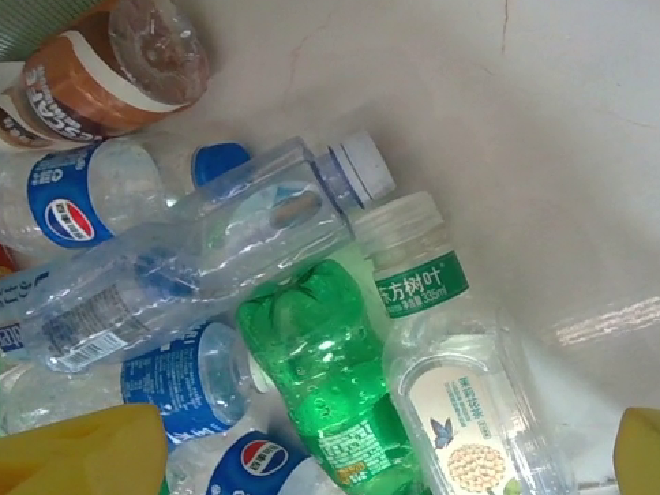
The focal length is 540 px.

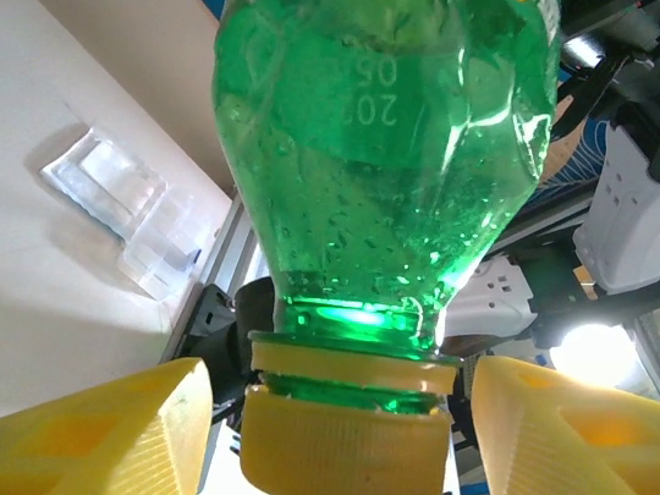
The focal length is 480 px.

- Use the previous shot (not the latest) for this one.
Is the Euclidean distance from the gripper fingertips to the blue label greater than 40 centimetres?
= no
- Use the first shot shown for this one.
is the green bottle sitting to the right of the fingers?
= no
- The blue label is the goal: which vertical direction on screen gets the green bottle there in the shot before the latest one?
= down
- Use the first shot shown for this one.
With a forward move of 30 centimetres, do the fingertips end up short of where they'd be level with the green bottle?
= no
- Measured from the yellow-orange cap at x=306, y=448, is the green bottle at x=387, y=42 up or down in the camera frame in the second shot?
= up
